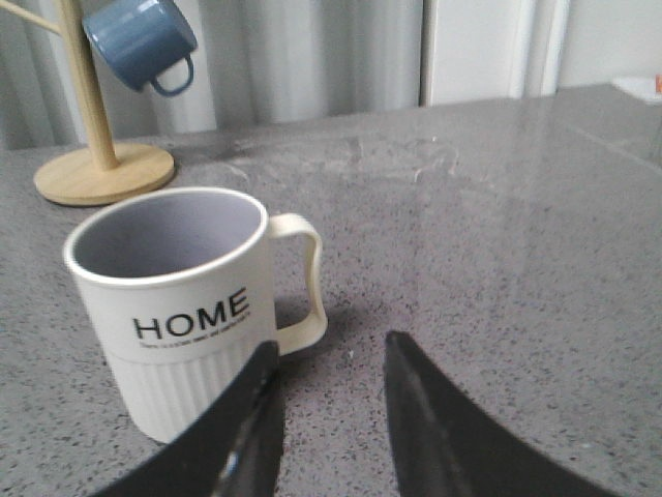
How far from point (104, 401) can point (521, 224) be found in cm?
31.4

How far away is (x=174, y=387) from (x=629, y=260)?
0.307 meters

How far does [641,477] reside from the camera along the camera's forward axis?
8.40 inches

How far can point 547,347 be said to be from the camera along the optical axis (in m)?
0.282

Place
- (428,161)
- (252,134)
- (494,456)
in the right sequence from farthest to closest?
(252,134), (428,161), (494,456)

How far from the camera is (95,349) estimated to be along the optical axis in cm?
29.6

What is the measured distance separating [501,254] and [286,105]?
1.291ft

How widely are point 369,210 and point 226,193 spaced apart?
0.660 feet

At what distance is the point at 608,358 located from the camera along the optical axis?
27.3cm

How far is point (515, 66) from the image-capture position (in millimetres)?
675

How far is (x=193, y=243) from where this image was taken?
262 millimetres

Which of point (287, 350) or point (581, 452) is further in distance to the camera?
point (287, 350)

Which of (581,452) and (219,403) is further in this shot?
(581,452)

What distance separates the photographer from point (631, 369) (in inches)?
10.48

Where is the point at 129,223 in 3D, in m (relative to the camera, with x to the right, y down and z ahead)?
(-0.093, -0.006, 0.241)

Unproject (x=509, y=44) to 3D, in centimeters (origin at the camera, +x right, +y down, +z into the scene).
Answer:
(23.4, -24.8, 66.3)

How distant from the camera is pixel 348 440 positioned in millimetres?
235

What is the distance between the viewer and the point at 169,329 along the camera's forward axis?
0.643ft

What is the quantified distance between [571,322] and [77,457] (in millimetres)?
269

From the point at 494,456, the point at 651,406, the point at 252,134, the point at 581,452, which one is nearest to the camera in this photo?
the point at 494,456

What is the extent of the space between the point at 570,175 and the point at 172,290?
411 mm

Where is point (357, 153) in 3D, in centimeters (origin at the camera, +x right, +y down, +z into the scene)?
(3.2, -8.9, 54.5)

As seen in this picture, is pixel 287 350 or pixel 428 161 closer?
pixel 287 350
